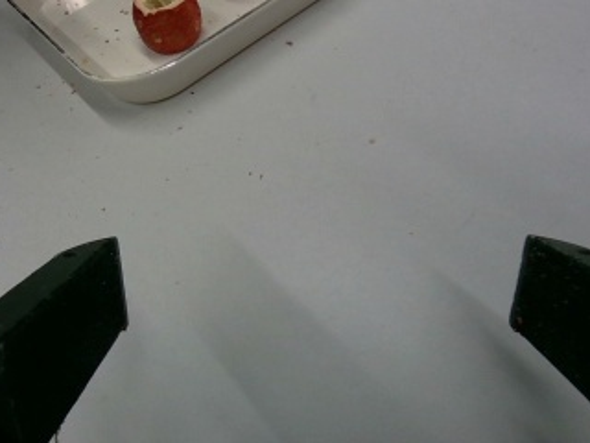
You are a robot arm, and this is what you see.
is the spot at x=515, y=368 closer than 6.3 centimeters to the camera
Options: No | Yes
No
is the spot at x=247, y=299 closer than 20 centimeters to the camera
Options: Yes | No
Yes
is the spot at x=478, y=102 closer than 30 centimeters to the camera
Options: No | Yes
Yes
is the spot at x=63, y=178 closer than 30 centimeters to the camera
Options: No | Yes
Yes
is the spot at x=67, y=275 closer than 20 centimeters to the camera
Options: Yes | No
Yes
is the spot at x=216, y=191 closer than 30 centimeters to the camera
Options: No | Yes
Yes
